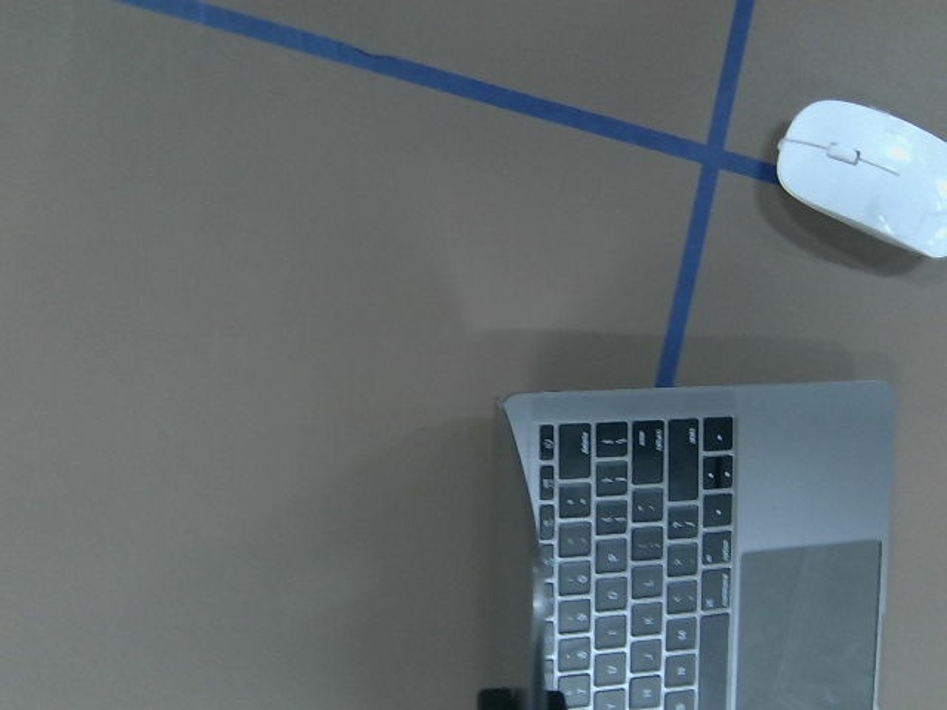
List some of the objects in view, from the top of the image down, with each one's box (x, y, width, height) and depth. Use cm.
1. white computer mouse: [777, 101, 170, 158]; 34.6 cm
2. silver laptop: [493, 382, 401, 328]; 31.4 cm

